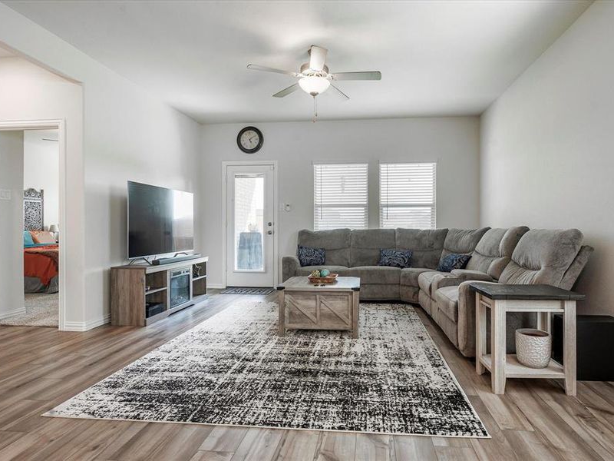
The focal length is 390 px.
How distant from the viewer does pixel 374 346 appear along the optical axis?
3.28 m

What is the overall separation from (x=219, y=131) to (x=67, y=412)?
5.24 meters

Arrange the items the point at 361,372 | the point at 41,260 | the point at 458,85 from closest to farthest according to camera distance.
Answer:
the point at 361,372
the point at 458,85
the point at 41,260

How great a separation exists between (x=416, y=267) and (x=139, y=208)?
3676mm

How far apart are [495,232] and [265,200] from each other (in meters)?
3.66

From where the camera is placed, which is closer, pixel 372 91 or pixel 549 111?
pixel 549 111

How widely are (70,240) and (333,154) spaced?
153 inches

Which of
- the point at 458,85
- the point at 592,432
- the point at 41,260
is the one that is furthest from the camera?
the point at 41,260

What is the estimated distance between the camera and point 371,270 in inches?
208

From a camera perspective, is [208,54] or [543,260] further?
[208,54]

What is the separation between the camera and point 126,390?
2439mm

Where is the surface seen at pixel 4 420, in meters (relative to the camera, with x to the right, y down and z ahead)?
(-1.58, 1.00, 2.12)

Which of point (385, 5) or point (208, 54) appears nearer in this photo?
point (385, 5)

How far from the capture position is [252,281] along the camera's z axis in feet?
21.6

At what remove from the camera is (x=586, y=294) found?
9.85 ft

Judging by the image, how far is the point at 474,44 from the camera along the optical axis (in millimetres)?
3590

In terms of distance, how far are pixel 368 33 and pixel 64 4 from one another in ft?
7.92

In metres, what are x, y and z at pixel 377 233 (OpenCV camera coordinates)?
(1.06, 0.04, 5.85)

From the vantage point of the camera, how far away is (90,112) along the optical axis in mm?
4035

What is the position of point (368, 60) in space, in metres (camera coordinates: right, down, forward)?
(0.63, -1.74, 3.98)

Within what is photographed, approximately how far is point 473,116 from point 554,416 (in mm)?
5010

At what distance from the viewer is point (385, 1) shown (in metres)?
2.94

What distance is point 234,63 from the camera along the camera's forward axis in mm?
4126
